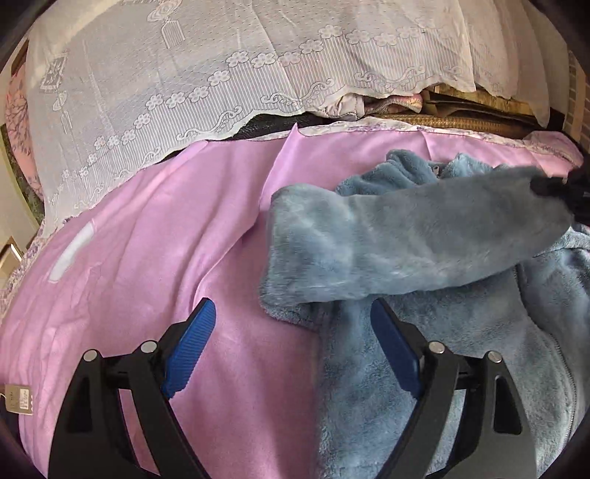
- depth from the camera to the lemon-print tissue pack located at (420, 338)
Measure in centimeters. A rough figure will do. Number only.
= can't see any lemon-print tissue pack
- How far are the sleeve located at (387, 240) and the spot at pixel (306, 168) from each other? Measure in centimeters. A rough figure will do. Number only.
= 21
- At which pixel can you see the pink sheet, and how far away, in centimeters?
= (166, 240), 24 centimeters
